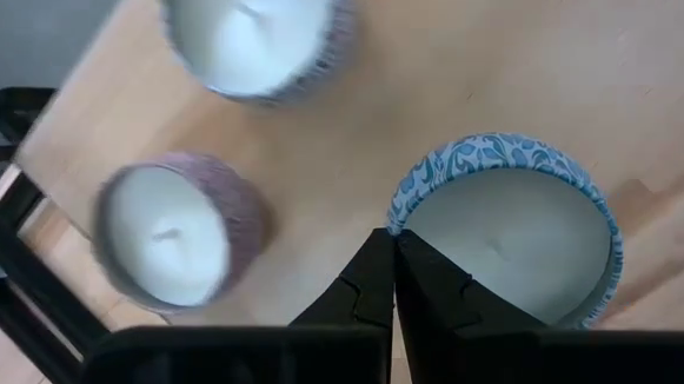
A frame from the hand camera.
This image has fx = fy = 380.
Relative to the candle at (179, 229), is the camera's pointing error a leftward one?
no
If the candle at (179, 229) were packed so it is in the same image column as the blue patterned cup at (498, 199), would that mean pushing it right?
yes
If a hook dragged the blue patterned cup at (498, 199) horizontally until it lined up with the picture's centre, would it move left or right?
left
